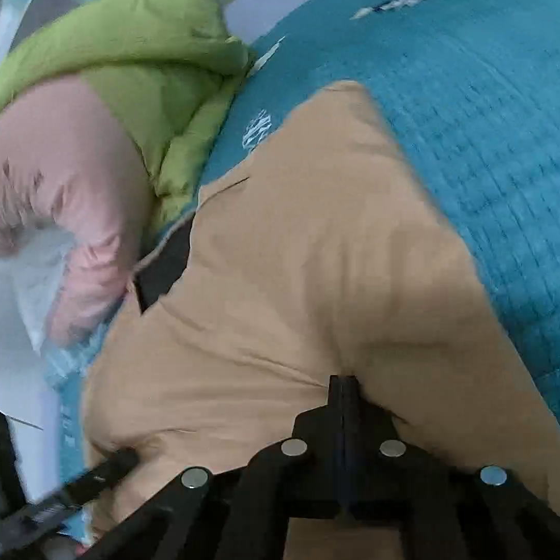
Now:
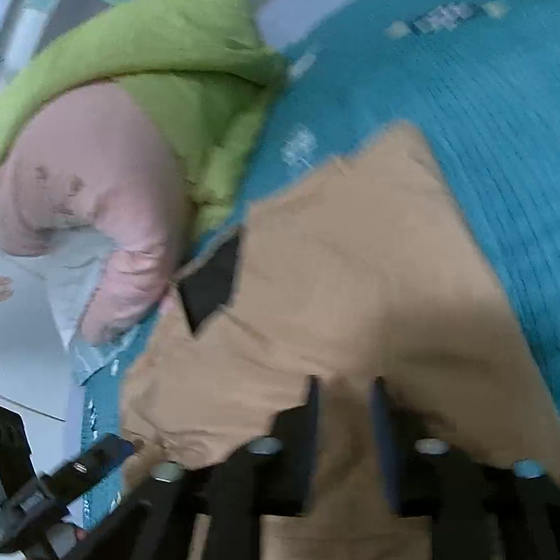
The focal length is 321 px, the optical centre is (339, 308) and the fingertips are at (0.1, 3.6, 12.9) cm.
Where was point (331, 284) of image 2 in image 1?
[278, 265]
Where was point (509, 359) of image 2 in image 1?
[479, 339]
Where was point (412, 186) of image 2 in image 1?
[358, 146]
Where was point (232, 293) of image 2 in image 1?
[175, 282]
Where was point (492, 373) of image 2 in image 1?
[461, 358]
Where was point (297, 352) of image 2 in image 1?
[245, 346]
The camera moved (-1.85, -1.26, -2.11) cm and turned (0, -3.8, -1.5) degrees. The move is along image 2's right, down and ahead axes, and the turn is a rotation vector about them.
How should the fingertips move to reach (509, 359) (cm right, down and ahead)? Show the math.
Match in image 1: (479, 339)
Lens distortion: too large to triangulate
Depth ≈ 11.8 cm
Right of the camera ≈ 7.0 cm
Down from the camera ≈ 2.1 cm
From the fingertips = (right, down, depth) - fingertips = (7.0, 2.1, 11.8) - (0.1, 3.6, 12.9) = (6.9, -1.5, -1.1) cm
Between the fingers? no
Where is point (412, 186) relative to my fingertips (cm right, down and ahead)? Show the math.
Match in image 1: (358, 146)
Lens distortion: too large to triangulate
Depth ≈ 17.9 cm
Right of the camera ≈ 4.4 cm
Down from the camera ≈ -7.4 cm
From the fingertips = (right, down, depth) - fingertips = (4.4, -7.4, 17.9) - (0.1, 3.6, 12.9) = (4.3, -11.0, 5.0) cm
Between the fingers? no
